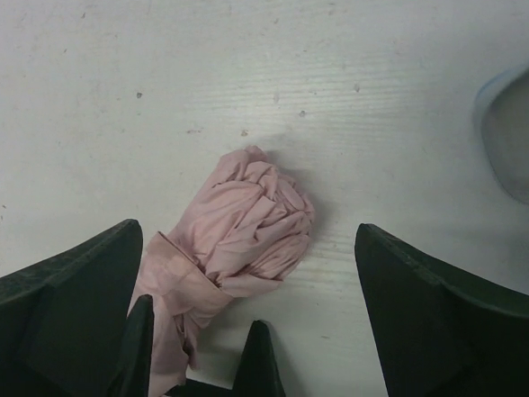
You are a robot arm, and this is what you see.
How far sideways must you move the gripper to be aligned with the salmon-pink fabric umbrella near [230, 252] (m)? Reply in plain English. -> Lining my fingers up with the salmon-pink fabric umbrella near [230, 252] takes a sideways move of 0.010 m left.
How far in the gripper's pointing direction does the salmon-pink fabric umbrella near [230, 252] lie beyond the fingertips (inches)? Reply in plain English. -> Along where the gripper points, the separation between its tips and the salmon-pink fabric umbrella near [230, 252] is 1.0 in.
